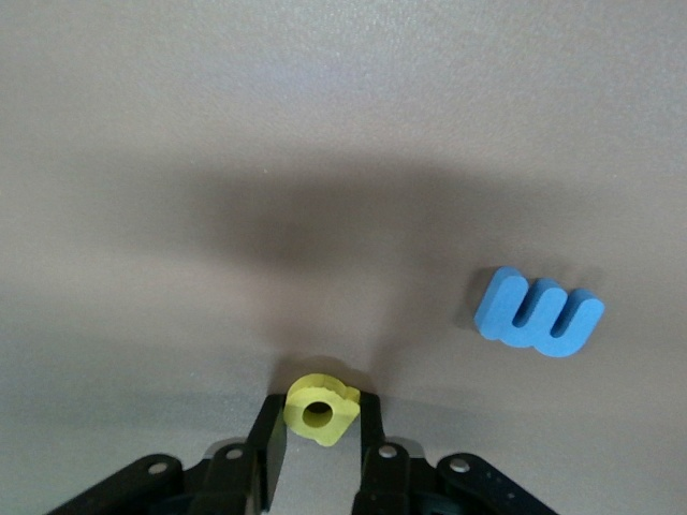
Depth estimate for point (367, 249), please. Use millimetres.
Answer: Point (367, 249) sits about 132mm away.
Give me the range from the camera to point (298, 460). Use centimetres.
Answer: It's 16.6cm away.
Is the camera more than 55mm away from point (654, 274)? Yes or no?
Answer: Yes.
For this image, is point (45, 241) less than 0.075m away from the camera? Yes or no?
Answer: No.
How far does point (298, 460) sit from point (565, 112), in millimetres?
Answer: Looks like 154mm.
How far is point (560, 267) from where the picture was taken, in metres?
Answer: Point (560, 267) sits about 0.134m away.
